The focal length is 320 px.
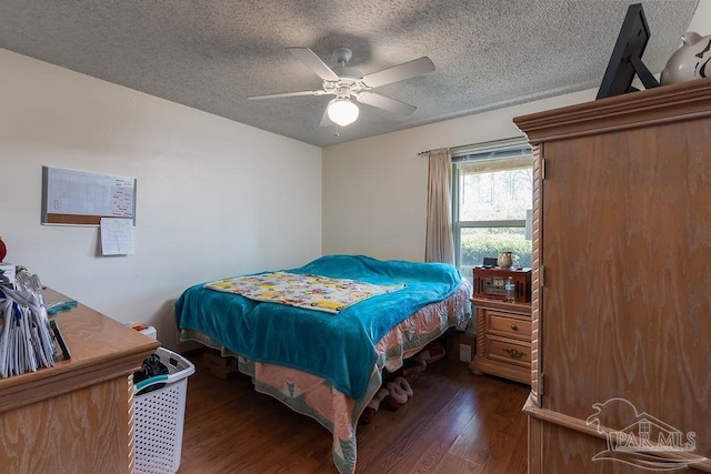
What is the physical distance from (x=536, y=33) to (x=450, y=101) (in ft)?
3.42

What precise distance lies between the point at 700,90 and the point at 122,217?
3.34 meters

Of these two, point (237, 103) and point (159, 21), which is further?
point (237, 103)

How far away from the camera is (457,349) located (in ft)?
10.1

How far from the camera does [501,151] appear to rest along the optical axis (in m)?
3.13

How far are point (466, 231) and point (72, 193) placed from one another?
3.49m

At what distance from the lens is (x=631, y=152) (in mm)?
781

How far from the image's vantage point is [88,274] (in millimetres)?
2480

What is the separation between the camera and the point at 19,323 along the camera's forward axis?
26.5 inches

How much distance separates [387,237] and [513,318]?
1751 mm

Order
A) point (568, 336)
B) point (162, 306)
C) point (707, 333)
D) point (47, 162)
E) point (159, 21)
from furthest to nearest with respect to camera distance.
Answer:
point (162, 306) → point (47, 162) → point (159, 21) → point (568, 336) → point (707, 333)

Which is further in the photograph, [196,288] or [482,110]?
[482,110]

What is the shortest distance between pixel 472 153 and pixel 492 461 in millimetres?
2653

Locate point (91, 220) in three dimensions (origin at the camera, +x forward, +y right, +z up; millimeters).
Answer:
(2488, -2077, 131)

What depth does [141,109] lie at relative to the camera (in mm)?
2754

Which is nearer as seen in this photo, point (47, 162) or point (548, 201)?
point (548, 201)

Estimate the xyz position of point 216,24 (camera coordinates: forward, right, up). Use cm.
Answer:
(183, -81, 123)

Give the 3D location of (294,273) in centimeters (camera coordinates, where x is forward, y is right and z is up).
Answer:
(347, -66, -40)

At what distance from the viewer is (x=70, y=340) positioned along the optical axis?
0.84m

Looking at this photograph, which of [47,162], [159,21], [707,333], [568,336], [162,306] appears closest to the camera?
[707,333]

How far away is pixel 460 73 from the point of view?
7.93ft

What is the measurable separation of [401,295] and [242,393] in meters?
1.41

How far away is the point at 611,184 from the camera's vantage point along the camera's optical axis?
807 millimetres
